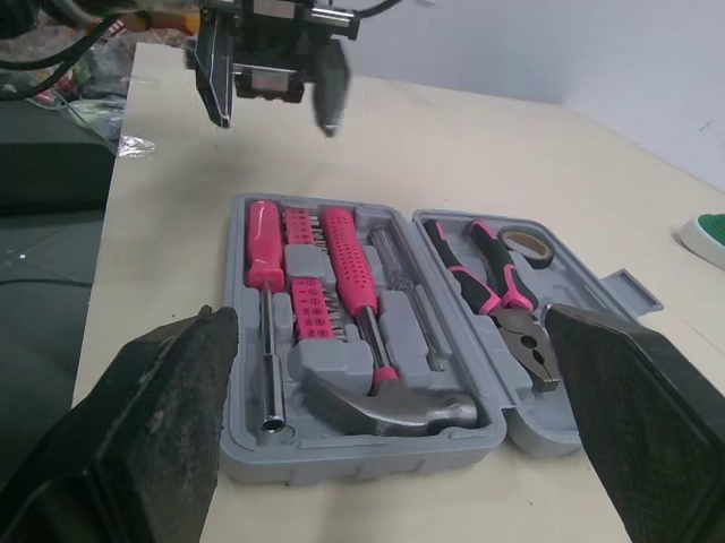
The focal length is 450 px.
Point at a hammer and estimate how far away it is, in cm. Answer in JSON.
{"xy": [393, 412], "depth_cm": 18.5}
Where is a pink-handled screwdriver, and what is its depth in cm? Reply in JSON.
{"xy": [265, 276], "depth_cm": 23.7}
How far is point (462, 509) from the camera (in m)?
0.175
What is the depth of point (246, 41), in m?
0.220
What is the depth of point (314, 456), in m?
0.162
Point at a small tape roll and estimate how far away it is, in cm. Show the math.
Position in the image: (539, 255)
Edges: (507, 229), (550, 263)
Span in the image = sqrt((550 - 507)**2 + (263 - 229)**2) = 55 px
True span ~ 4.3 cm
Distance from the camera = focal length * true span / span in the image = 450 * 4.3 / 55 = 35.2 cm
